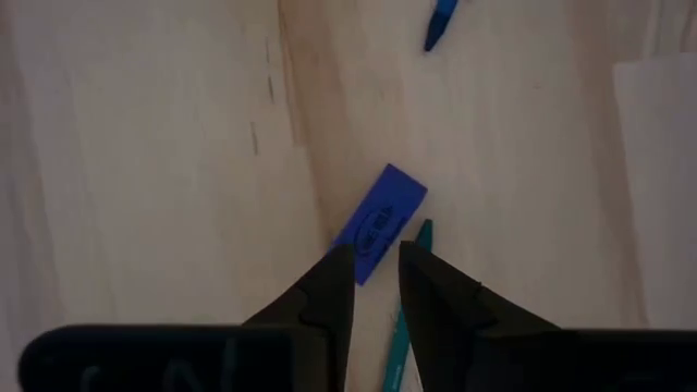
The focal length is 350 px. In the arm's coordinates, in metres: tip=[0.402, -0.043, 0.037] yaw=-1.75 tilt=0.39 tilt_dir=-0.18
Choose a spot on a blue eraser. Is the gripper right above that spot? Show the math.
Blue eraser: at (380, 221)
Spot straight below the gripper: (375, 248)
Offset right in the picture ≈ 0.003 m
Offset up in the picture ≈ 0.012 m
Picture right, in the arm's axes = (cos(yaw), sin(yaw)) = (cos(-1.75), sin(-1.75)) = (-0.178, -0.984)
Picture up, in the arm's axes = (-sin(yaw), cos(yaw)) = (0.984, -0.178)
Move = offset right × picture right + offset up × picture up = 0.003 × (-0.178, -0.984) + 0.012 × (0.984, -0.178) = (0.011, -0.005) m
New position = tip + move = (0.402, -0.043) + (0.011, -0.005) = (0.413, -0.048) m
Distance to move = √(0.011² + (-0.005)²) = 0.012 m
Lined up (within 0.02 m)? 0.012 < 0.02, so yes
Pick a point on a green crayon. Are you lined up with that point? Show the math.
Green crayon: at (398, 353)
Spot straight below the gripper: (375, 248)
Offset right in the picture ≈ 0.011 m
Offset up in the picture ≈ -0.047 m
Picture right, in the arm's axes = (cos(yaw), sin(yaw)) = (cos(-1.75), sin(-1.75)) = (-0.178, -0.984)
Picture up, in the arm's axes = (-sin(yaw), cos(yaw)) = (0.984, -0.178)
Move = offset right × picture right + offset up × picture up = 0.011 × (-0.178, -0.984) + (-0.047) × (0.984, -0.178) = (-0.048, -0.002) m
New position = tip + move = (0.402, -0.043) + (-0.048, -0.002) = (0.354, -0.045) m
Distance to move = √((-0.048)² + (-0.002)²) = 0.048 m
Lined up (within 0.02 m)? 0.048 ≥ 0.02, so no
